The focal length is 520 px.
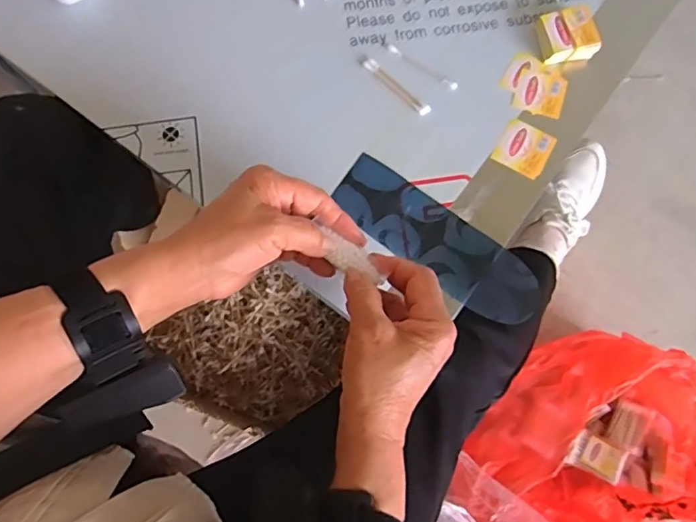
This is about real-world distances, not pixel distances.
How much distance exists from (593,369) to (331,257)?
1.717 ft

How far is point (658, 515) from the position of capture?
0.710 meters

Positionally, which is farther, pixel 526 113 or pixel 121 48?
pixel 121 48

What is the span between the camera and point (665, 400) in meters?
0.716

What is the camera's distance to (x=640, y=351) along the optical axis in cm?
69.1

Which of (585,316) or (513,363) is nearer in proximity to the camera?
(513,363)

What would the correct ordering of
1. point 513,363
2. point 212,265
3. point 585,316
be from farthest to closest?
point 585,316, point 513,363, point 212,265

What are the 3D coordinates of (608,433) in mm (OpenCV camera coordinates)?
(385, 255, 776)

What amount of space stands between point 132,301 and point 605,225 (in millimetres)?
846

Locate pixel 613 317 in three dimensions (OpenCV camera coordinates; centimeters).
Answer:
(45.3, 9.6, 89.3)

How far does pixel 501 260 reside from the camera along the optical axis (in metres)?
0.445

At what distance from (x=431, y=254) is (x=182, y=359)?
534 millimetres

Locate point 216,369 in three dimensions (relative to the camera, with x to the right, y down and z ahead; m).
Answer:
(-0.202, 0.166, 0.799)

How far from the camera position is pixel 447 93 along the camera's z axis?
0.473 meters

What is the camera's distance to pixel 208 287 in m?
0.334

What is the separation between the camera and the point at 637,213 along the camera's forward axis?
928 millimetres

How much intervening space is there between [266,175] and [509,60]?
0.274 meters

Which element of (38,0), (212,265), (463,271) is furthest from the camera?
(38,0)

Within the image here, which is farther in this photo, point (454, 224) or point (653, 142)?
point (653, 142)

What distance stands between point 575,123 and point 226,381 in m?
0.598

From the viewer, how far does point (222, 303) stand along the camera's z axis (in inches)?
33.25

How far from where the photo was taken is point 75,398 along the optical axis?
30.9cm

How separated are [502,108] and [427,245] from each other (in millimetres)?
144
